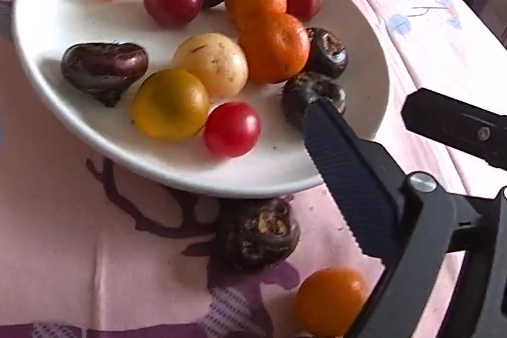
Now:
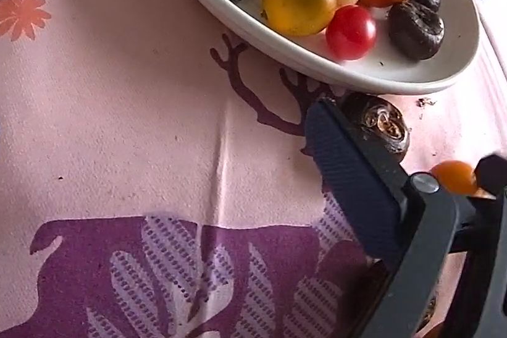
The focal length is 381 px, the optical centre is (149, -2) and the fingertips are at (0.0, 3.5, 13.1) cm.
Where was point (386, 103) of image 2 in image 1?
[271, 199]
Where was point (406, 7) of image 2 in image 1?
[300, 85]
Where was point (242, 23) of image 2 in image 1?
[104, 148]
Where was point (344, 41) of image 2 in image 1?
[221, 144]
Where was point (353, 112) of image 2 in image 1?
[232, 215]
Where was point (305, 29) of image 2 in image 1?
[176, 137]
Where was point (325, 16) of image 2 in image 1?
[196, 122]
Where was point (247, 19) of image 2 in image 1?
[107, 145]
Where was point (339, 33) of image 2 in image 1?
[214, 135]
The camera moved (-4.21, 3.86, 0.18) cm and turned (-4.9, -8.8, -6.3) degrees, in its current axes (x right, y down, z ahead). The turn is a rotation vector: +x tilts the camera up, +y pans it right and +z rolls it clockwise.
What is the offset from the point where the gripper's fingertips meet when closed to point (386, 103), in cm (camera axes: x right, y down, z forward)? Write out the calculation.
In image 1: (271, 199)
Lens distortion: too large to triangulate
Depth by eye ≈ 15.0 cm
Right of the camera ≈ 11.2 cm
Down from the camera ≈ 5.0 cm
Offset = (right, down, depth) - fingertips = (11.2, 5.0, 15.0) - (0.0, 3.5, 13.1) = (11.2, 1.5, 1.9) cm
Between the fingers? no
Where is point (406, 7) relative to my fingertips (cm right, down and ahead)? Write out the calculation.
In image 1: (300, 85)
Lens distortion: too large to triangulate
Depth by eye ≈ 19.2 cm
Right of the camera ≈ 15.5 cm
Down from the camera ≈ 0.6 cm
Offset = (right, down, depth) - fingertips = (15.5, 0.6, 19.2) - (0.0, 3.5, 13.1) = (15.5, -2.9, 6.1) cm
Between the fingers? no
